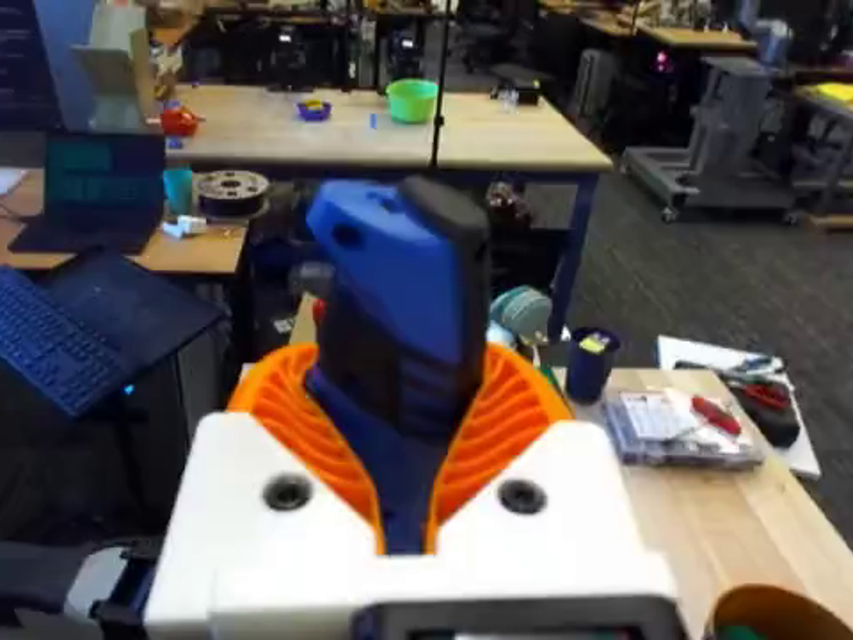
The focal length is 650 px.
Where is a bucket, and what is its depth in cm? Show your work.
Pixel: (409, 91)
Opposite edges: (390, 100), (436, 100)
Size in pixels = 436 - 390 = 46 px
Actual size: about 18.0 cm
Depth = focal length * actual size / size in pixels = 650 * 18.0 / 46 = 254.3 cm
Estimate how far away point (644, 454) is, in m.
0.86
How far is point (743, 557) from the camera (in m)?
0.75
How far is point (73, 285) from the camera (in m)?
1.17
